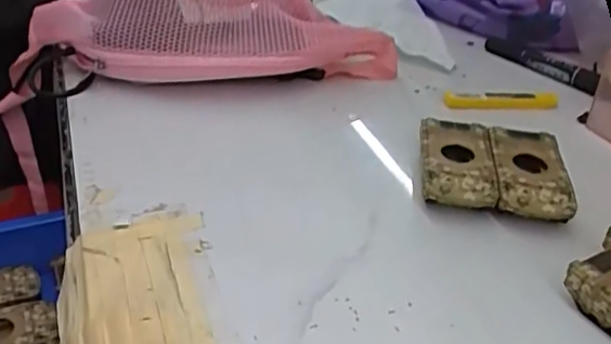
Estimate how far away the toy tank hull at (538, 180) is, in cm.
44.8
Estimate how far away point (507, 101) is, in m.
0.558
